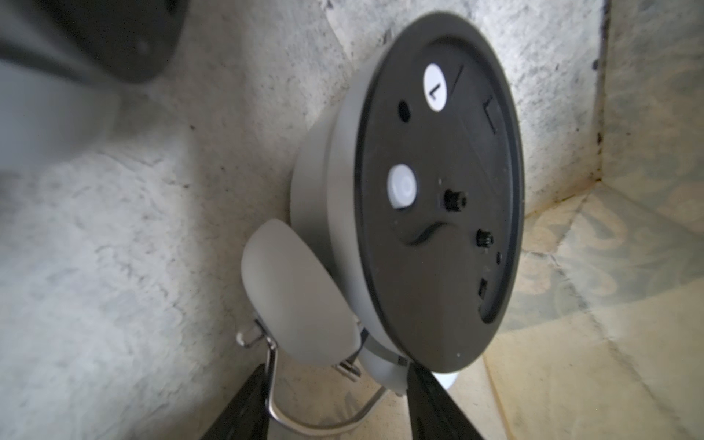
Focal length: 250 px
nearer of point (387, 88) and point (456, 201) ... point (387, 88)
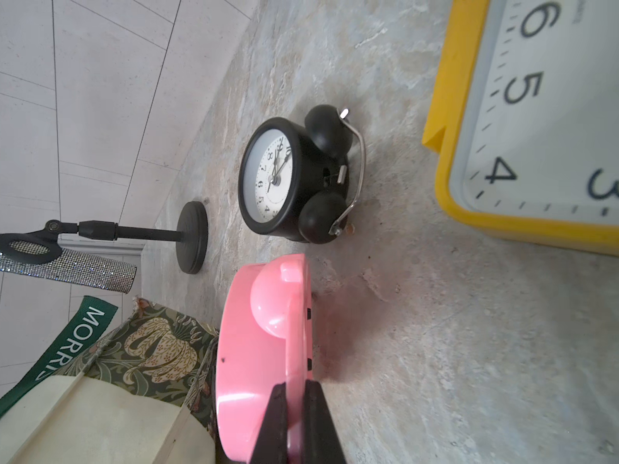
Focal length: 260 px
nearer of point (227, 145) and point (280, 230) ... point (280, 230)
